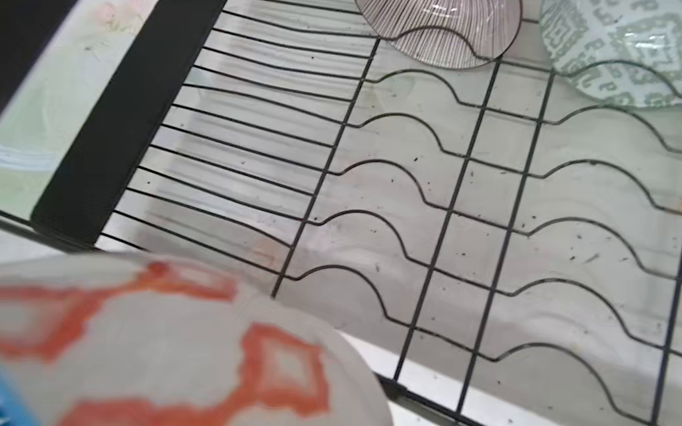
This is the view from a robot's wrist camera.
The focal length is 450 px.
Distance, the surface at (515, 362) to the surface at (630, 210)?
The straight-line distance between the surface at (515, 362) and the surface at (630, 210) is 0.110 metres.

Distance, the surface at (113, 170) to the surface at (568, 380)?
The straight-line distance between the surface at (113, 170) and the surface at (568, 380) is 0.330 metres.

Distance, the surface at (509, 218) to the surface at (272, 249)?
The straight-line distance between the surface at (509, 218) and the surface at (272, 249) is 0.159 metres.

